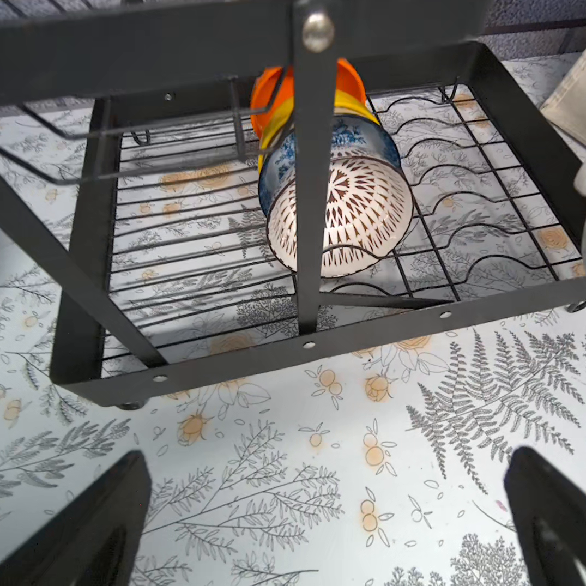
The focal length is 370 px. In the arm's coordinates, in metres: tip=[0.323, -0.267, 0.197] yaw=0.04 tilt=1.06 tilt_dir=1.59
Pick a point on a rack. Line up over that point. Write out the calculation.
Rack: pixel (361, 337)
Spot straight below the gripper: (316, 498)
Offset right in the picture ~ 0.029 m
Offset up in the picture ~ 0.087 m
Picture right, in the arm's axes = (cos(yaw), sin(yaw)) = (cos(0.04), sin(0.04)) = (0.999, 0.040)
Picture up, in the arm's axes = (-sin(yaw), cos(yaw)) = (-0.040, 0.999)
Move = offset right * picture right + offset up * picture up = 0.029 * (0.999, 0.040) + 0.087 * (-0.040, 0.999) = (0.025, 0.088) m
New position = tip + move = (0.323, -0.267) + (0.025, 0.088) = (0.348, -0.179) m
Length of the move = sqrt(0.025**2 + 0.088**2) = 0.091 m
Lined up before moving (within 0.02 m)? 0.091 >= 0.02, so no
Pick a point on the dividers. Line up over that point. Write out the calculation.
Dividers: pixel (457, 168)
Spot straight below the gripper: (316, 498)
Offset right in the picture ~ 0.147 m
Offset up in the picture ~ 0.279 m
Picture right, in the arm's axes = (cos(yaw), sin(yaw)) = (cos(0.04), sin(0.04)) = (0.999, 0.040)
Picture up, in the arm's axes = (-sin(yaw), cos(yaw)) = (-0.040, 0.999)
Move = offset right * picture right + offset up * picture up = 0.147 * (0.999, 0.040) + 0.279 * (-0.040, 0.999) = (0.136, 0.285) m
New position = tip + move = (0.323, -0.267) + (0.136, 0.285) = (0.459, 0.018) m
Length of the move = sqrt(0.136**2 + 0.285**2) = 0.316 m
Lined up before moving (within 0.02 m)? 0.316 >= 0.02, so no
